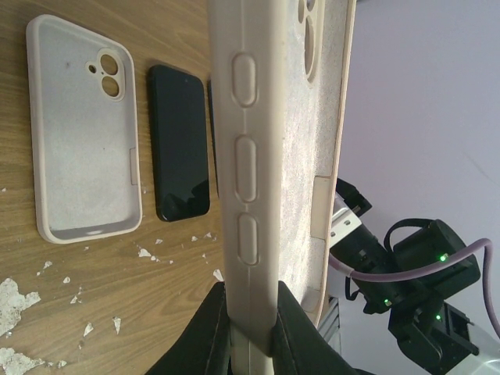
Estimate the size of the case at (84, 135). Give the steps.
True size: about 15.2 cm
Opposite edges: (78, 26), (90, 238)
Size in the image = sqrt((90 - 78)^2 + (238 - 26)^2) = 212 px
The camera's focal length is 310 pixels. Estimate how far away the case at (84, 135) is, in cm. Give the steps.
Depth = focal length * true size / size in the image = 310 * 15.2 / 212 = 22.2 cm
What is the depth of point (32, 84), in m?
0.19
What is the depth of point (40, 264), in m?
0.20
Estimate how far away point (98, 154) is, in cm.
23.1
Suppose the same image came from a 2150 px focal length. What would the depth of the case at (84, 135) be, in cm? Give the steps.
Depth = focal length * true size / size in the image = 2150 * 15.2 / 212 = 154.2 cm
